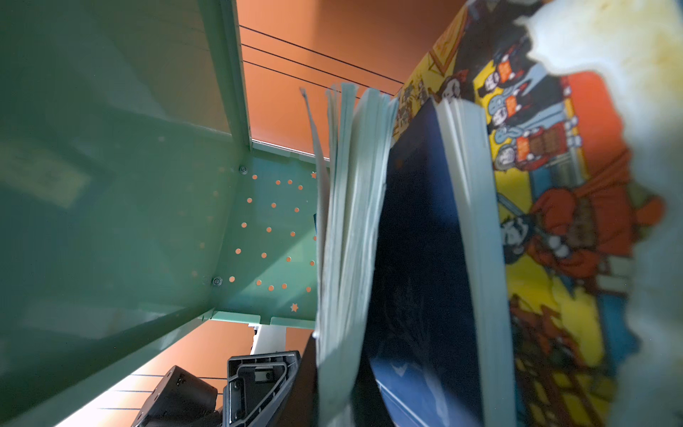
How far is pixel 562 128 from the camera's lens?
2.73 inches

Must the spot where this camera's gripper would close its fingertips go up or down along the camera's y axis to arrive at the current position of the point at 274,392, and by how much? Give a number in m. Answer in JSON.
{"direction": "down", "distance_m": 0.094}

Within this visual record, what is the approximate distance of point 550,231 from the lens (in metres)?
0.07

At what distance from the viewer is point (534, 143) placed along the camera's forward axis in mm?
77

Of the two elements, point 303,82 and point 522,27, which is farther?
point 303,82

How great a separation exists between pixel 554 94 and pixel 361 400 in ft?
0.33

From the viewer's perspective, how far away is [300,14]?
0.35 metres

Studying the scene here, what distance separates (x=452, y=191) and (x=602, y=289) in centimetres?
4.7

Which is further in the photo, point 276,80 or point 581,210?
point 276,80

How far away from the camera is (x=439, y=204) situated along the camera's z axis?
0.10 meters

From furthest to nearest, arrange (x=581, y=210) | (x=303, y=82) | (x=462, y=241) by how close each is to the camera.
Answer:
(x=303, y=82), (x=462, y=241), (x=581, y=210)

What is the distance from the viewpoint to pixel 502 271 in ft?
0.27

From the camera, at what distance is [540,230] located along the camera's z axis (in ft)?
0.24

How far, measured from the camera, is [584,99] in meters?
0.07

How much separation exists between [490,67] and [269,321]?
0.920 ft

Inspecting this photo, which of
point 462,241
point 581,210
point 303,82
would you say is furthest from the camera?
point 303,82

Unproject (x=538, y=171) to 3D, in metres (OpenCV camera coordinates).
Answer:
(0.064, -0.011, 0.075)

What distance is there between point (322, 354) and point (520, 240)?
73mm

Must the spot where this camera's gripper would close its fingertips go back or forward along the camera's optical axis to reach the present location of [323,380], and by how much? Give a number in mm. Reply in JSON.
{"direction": "back", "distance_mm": 24}

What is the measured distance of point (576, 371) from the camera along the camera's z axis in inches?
2.43

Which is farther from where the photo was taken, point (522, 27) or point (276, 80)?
point (276, 80)

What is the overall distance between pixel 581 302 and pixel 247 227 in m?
0.29

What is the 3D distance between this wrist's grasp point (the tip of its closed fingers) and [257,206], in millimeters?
240

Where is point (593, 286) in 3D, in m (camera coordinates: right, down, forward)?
(0.066, 0.019, 0.061)

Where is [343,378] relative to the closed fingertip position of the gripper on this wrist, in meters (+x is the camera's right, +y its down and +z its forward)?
(0.002, -0.003, -0.023)

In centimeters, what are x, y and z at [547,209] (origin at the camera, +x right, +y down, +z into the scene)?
(6.4, 0.0, 7.2)

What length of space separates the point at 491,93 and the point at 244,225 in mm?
274
